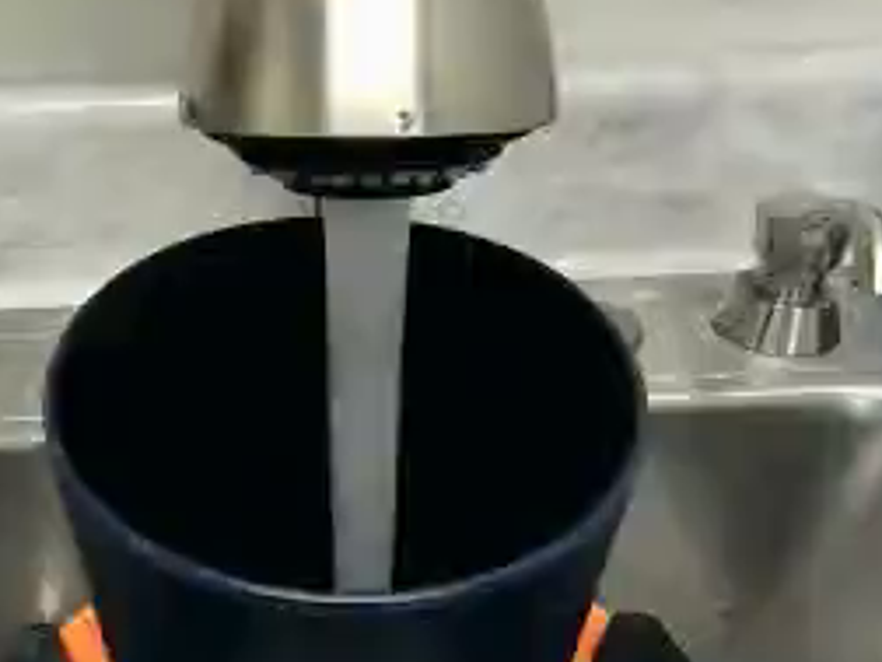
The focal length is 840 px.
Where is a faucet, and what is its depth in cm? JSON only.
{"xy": [782, 309], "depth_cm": 36.4}
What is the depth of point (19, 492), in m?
0.346
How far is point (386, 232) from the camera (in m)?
0.116
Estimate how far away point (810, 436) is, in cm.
35.3
